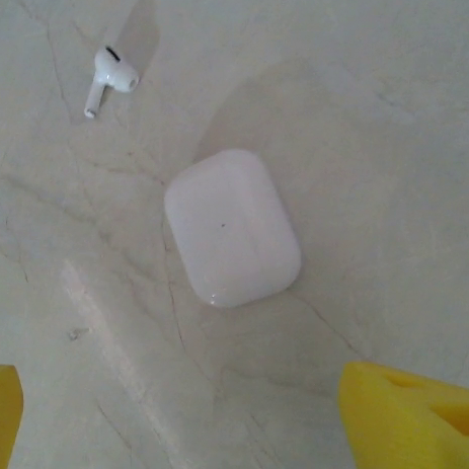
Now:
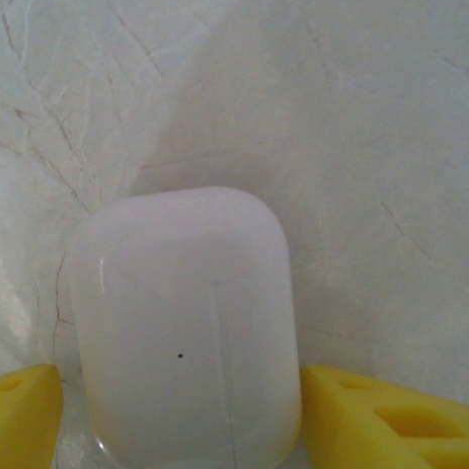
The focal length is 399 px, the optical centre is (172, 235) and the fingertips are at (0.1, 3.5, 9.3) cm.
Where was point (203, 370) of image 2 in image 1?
[235, 229]
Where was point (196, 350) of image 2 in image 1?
[230, 222]
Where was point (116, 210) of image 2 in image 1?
[179, 174]
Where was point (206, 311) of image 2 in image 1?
[229, 201]
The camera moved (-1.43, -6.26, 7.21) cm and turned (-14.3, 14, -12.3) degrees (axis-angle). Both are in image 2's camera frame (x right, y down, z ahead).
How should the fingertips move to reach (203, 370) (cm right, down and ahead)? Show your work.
In image 1: (235, 229)
Lens distortion: small
Corrected for the turn = (235, 229) rotated by (14.3, -14, 12.3) degrees = (148, 131)
Disparity in y = 131 - 370 = -239 px
Pixels from centre = 131 - 235 = -104 px
Depth = (focal length * move down - pixels from centre * move ahead) / disparity = (399 * (-6.26) - (-104) * 7.21) / (-239) = (-2497.74 - (-749.84)) / (-239) = -1747.9 / (-239) = 7.3 cm
Right of the camera = (x - centre x) * depth / focal length = (203 - 172) * 7.3 / 399 = 0.6 cm
Down from the camera = (y - centre y) * depth / focal length = (370 - 235) * 7.3 / 399 = 2.5 cm
Offset = (right, down, depth) - fingertips = (0.6, 2.5, 7.3) - (0.1, 3.5, 9.3) = (0.5, -1.0, -2.0) cm
Would the fingertips close on that exact spot? maybe
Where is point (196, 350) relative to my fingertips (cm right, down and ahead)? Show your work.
In image 1: (230, 222)
Lens distortion: small
Corrected for the turn = (230, 222) rotated by (14.3, -14, 12.3) degrees = (145, 123)
Disparity in y = 123 - 350 = -227 px
Pixels from centre = 123 - 235 = -112 px
Depth = (focal length * move down - pixels from centre * move ahead) / disparity = (399 * (-6.26) - (-112) * 7.21) / (-227) = (-2497.74 - (-807.52)) / (-227) = -1690.22 / (-227) = 7.4 cm
Right of the camera = (x - centre x) * depth / focal length = (196 - 172) * 7.4 / 399 = 0.4 cm
Down from the camera = (y - centre y) * depth / focal length = (350 - 235) * 7.4 / 399 = 2.1 cm
Offset = (right, down, depth) - fingertips = (0.4, 2.1, 7.4) - (0.1, 3.5, 9.3) = (0.3, -1.4, -1.9) cm
Would the fingertips close on that exact spot? no
